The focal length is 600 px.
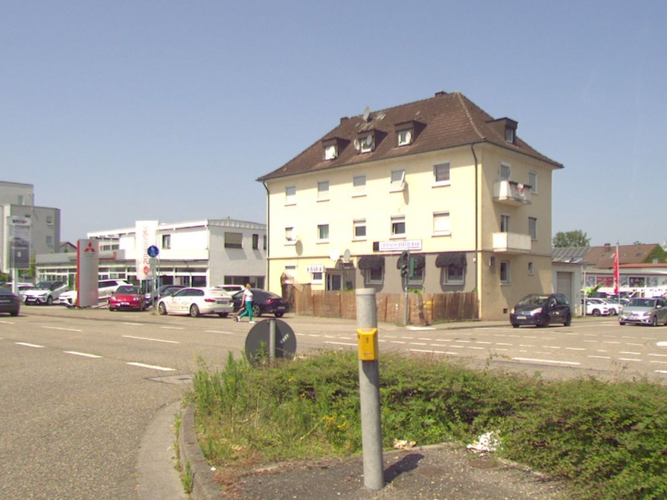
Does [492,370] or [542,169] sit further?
[542,169]

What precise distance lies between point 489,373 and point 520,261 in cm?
2616

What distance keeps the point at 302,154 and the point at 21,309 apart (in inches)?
921

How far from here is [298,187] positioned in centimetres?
4347

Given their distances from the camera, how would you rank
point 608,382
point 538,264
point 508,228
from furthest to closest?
1. point 538,264
2. point 508,228
3. point 608,382

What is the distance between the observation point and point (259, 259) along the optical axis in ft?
179

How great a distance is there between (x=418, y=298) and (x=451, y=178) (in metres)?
8.18

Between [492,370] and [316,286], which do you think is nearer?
[492,370]

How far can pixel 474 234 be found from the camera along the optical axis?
33.1 meters

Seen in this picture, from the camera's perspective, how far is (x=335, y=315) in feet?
109

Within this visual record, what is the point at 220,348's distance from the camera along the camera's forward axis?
52.0ft

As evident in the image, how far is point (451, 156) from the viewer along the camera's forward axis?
113 ft

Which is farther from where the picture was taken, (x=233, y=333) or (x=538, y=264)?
(x=538, y=264)

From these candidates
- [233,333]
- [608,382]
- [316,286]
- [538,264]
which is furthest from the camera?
[316,286]

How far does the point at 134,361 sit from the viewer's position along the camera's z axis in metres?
12.3

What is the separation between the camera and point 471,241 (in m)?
33.3

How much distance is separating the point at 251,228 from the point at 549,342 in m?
37.3

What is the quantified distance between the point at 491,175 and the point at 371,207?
8.13 metres

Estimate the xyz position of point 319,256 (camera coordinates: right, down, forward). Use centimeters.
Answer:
(-92, 46, 4163)

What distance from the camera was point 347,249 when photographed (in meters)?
39.8

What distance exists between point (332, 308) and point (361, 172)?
10136 millimetres

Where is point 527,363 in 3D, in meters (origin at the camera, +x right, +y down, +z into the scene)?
(4.30, 2.44, 13.10)

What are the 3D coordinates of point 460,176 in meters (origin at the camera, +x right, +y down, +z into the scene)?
(7.21, -4.03, 33.93)
